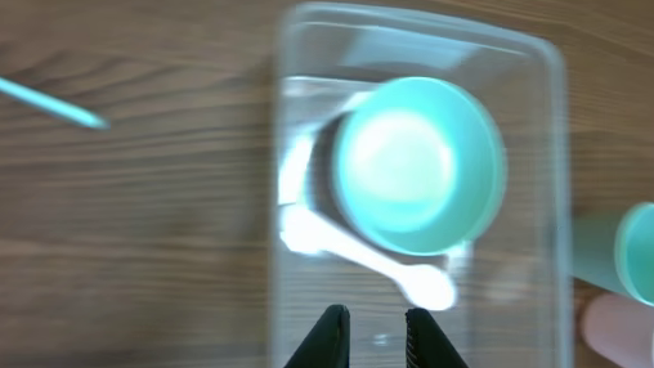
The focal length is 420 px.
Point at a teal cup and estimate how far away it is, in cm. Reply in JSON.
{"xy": [420, 161], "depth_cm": 32.4}
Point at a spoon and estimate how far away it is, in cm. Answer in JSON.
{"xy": [425, 283], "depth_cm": 34.4}
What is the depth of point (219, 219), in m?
0.294
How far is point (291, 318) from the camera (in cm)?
30.6
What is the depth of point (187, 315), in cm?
28.3
